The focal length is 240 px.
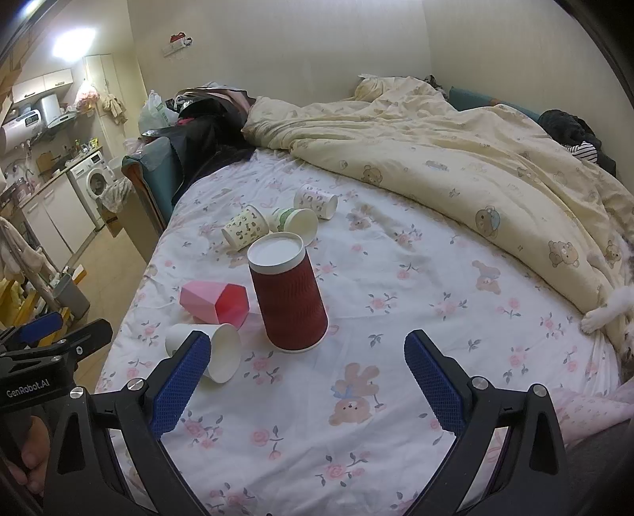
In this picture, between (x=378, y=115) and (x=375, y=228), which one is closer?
(x=375, y=228)

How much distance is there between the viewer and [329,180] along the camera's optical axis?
0.625m

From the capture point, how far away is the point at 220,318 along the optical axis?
0.296m

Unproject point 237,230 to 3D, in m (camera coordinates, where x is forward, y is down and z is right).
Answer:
(0.430, -0.060, -0.128)

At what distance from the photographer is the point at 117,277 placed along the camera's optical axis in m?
1.311

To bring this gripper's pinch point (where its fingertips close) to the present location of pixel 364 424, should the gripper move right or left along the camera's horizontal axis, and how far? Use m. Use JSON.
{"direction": "right", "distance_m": 0.058}

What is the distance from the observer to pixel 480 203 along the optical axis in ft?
1.135

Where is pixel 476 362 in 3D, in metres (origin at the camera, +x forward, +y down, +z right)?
(0.224, 0.118, 0.203)

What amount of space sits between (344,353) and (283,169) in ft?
1.946

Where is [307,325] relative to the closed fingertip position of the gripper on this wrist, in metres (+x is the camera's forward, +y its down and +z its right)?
(0.146, 0.034, -0.001)

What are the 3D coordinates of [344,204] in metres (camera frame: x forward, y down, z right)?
(0.532, -0.133, 0.083)

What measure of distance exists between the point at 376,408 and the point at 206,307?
239 millimetres

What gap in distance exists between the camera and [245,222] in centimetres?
43.6

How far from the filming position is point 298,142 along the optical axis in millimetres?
730

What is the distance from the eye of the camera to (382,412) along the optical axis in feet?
0.702

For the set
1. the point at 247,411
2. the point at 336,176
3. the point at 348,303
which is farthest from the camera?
the point at 336,176

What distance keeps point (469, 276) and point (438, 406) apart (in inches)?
12.45

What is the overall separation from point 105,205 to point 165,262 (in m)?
0.613

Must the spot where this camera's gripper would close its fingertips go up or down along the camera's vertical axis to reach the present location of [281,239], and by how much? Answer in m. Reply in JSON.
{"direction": "up", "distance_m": 0.063}

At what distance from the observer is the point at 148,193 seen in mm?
537

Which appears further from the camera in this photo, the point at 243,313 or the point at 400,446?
the point at 243,313

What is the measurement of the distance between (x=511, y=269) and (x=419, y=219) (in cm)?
20.2

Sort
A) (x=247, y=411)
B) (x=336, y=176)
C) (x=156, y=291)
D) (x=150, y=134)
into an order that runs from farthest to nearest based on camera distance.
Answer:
1. (x=150, y=134)
2. (x=336, y=176)
3. (x=156, y=291)
4. (x=247, y=411)

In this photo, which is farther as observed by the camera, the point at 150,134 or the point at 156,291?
the point at 150,134

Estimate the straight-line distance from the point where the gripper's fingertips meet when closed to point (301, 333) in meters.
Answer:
0.154

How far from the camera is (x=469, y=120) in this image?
2.040 ft

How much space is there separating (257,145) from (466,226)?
3.044 feet
